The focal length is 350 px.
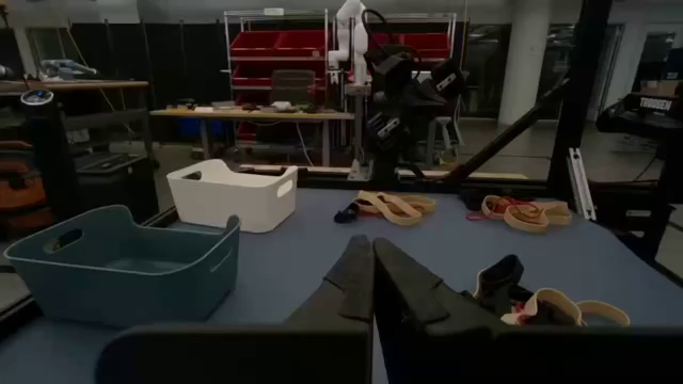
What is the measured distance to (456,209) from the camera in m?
0.627

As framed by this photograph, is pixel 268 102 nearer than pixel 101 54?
Yes

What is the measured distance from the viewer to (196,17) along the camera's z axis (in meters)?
3.331

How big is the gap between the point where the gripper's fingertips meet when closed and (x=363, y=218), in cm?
48.4

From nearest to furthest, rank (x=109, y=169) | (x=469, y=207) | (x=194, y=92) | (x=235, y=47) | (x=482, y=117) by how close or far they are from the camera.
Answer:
(x=469, y=207) < (x=109, y=169) < (x=235, y=47) < (x=194, y=92) < (x=482, y=117)

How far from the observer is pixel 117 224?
17.66 inches

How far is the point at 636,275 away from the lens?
426 mm

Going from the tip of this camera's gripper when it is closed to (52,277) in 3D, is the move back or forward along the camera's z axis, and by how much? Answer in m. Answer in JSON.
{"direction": "forward", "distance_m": 0.205}

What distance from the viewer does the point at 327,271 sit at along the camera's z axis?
43.7 centimetres

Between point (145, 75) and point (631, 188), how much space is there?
400.7 centimetres

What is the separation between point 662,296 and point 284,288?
43.0 cm

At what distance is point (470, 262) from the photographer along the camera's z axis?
45.5 cm

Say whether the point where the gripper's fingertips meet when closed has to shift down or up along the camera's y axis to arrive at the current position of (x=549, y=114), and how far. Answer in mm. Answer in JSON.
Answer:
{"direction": "up", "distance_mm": 197}

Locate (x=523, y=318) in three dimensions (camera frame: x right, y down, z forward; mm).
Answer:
(164, 113, 313)

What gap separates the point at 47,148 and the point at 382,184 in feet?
5.287

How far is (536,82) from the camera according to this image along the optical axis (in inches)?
138.87

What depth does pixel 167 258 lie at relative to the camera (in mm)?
450

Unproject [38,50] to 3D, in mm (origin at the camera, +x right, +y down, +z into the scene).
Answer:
(-2928, -1386, 3284)

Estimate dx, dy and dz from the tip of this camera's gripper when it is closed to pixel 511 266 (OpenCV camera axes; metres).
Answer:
(0.186, 0.064, 0.292)

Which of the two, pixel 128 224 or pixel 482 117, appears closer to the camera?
pixel 128 224

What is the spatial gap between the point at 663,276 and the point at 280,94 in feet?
9.364

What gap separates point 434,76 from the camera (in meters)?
0.577

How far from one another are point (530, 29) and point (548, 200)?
3.505m

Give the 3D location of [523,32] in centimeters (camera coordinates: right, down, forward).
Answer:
(181.4, -164.2, 345.7)

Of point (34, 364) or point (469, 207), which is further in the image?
point (469, 207)

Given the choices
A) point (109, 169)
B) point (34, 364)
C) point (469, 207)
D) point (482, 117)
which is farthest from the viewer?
point (482, 117)

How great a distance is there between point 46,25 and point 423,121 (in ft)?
14.098
